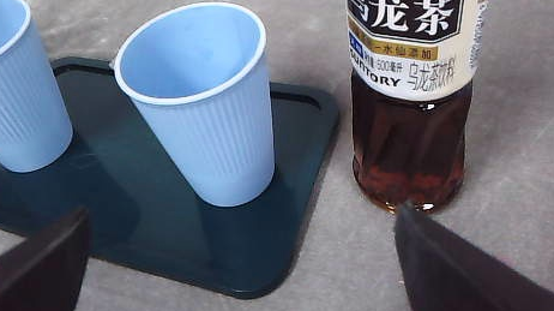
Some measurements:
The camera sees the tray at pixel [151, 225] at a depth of 13.2 in.
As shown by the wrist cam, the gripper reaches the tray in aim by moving down.
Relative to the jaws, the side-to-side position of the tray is 2.2 in left.
